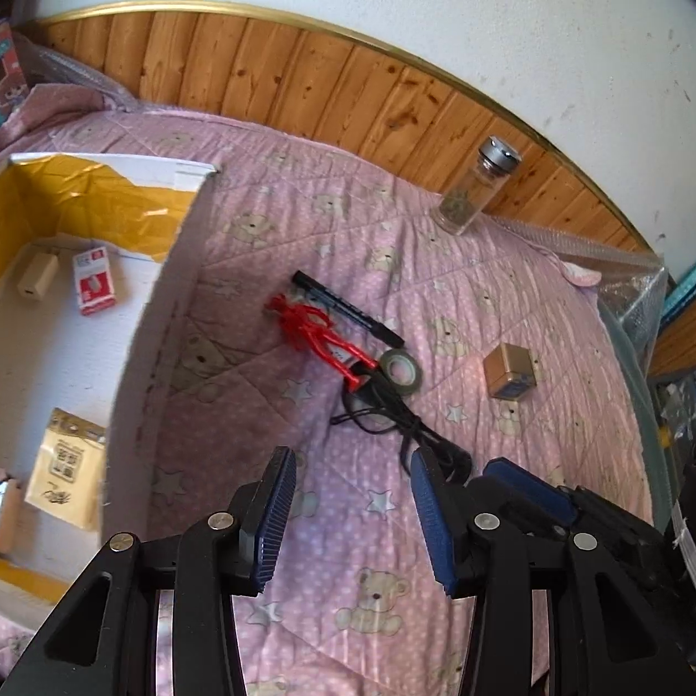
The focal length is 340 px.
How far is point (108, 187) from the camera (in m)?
0.207
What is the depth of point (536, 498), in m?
0.149
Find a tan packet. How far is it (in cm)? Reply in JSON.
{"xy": [69, 469], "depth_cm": 16.4}
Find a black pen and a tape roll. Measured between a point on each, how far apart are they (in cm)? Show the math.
Black pen: at (343, 308), depth: about 34.7 cm
Tape roll: at (402, 370), depth: about 34.9 cm
Offset in the image plane: about 8.7 cm
Depth offset = 34.9 - 34.7 = 0.2 cm
Straight-line distance = sqrt(offset in the image plane^2 + depth offset^2) = sqrt(8.7^2 + 0.2^2) = 8.7 cm
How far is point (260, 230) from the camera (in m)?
0.368
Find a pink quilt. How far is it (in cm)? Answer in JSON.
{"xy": [354, 233], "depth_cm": 43.2}
